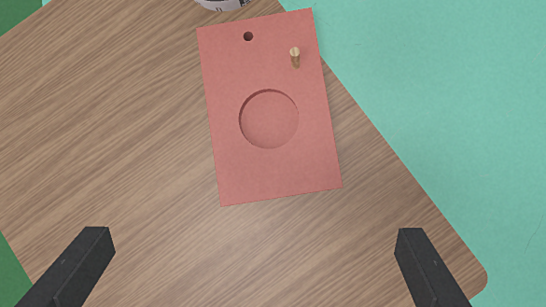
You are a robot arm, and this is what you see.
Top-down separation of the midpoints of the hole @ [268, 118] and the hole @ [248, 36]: 2.9 inches
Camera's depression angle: 85 deg
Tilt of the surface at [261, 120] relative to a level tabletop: 0 deg
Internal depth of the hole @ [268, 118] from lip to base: 0.4 inches
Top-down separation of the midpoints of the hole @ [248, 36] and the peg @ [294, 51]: 1.9 inches
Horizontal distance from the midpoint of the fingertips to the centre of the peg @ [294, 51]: 4.5 inches
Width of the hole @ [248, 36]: 0.3 inches
